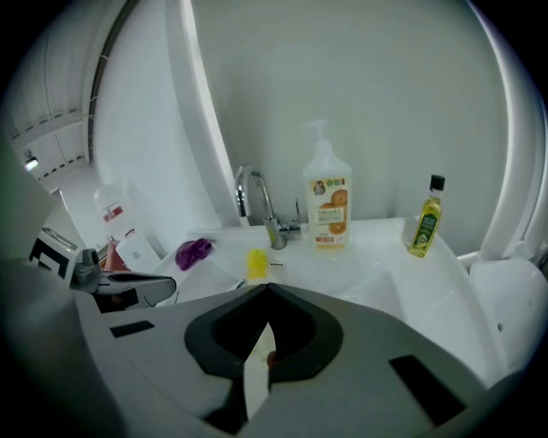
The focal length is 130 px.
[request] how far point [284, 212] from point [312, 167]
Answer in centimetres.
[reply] 32.3 cm
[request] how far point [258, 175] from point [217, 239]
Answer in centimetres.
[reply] 38.0 cm
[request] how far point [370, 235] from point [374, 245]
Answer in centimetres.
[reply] 3.3 cm
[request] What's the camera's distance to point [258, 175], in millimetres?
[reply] 271 mm
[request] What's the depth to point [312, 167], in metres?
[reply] 0.245 m
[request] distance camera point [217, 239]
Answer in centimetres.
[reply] 52.6 cm
